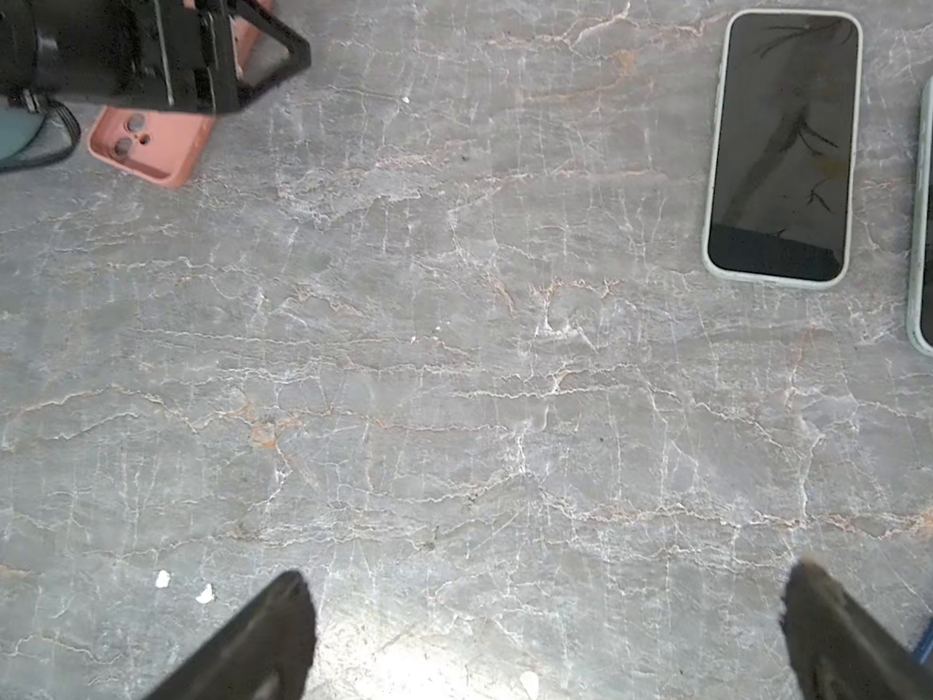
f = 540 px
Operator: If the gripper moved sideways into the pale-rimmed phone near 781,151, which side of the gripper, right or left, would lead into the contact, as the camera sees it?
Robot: Right.
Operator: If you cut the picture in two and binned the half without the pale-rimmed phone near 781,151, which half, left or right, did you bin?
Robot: Left.
